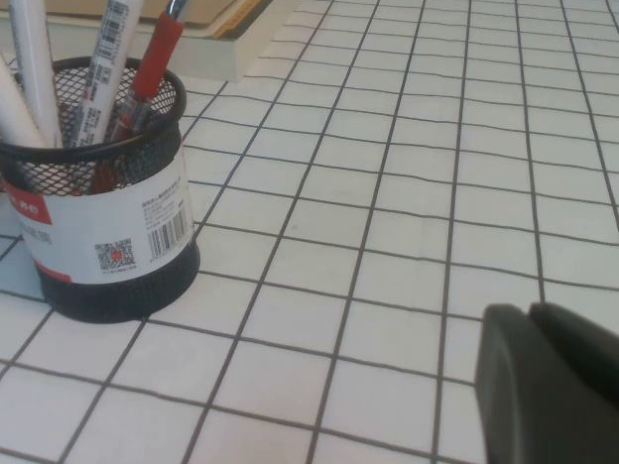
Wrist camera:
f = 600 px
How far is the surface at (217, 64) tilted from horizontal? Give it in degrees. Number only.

88

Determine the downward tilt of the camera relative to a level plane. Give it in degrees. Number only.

40

